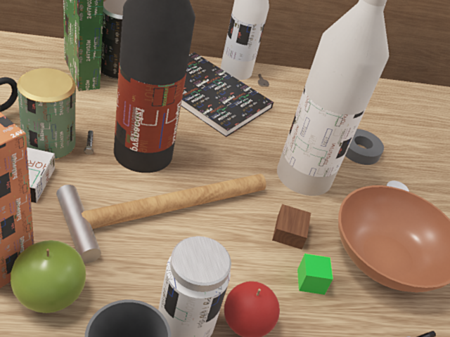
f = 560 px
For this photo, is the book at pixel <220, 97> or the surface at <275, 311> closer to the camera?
surface at <275, 311>
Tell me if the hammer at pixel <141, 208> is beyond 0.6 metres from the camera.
yes
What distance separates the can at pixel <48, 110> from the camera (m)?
0.722
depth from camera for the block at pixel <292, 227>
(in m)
0.744
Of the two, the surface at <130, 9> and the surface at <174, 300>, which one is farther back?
surface at <130, 9>
